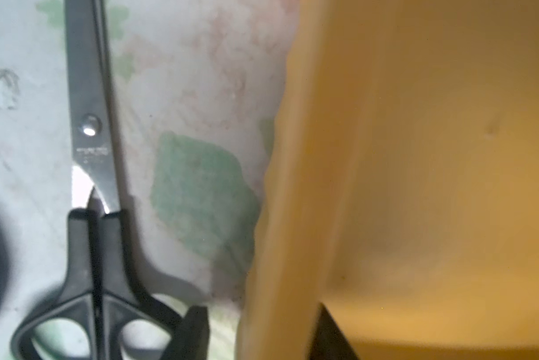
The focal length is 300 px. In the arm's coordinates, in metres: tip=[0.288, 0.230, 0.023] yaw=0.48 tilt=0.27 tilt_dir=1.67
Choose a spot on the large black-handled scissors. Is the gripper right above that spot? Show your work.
Large black-handled scissors: at (101, 299)
Spot straight below the gripper: (246, 292)
Offset right in the image ≈ -0.048 m
Offset up in the image ≈ 0.003 m
Image right, in the arm's axes = (cos(yaw), sin(yaw)) = (cos(0.48), sin(0.48)) = (0.887, 0.462)
Image up, in the arm's axes = (-sin(yaw), cos(yaw)) = (-0.462, 0.887)
Move = offset right × image right + offset up × image up = -0.048 × (0.887, 0.462) + 0.003 × (-0.462, 0.887) = (-0.044, -0.020) m
Goal = tip + move = (0.288, 0.230) + (-0.044, -0.020) = (0.244, 0.210) m
Length of the move = √((-0.044)² + (-0.020)²) = 0.048 m
Lined up (within 0.02 m)? 0.048 ≥ 0.02, so no
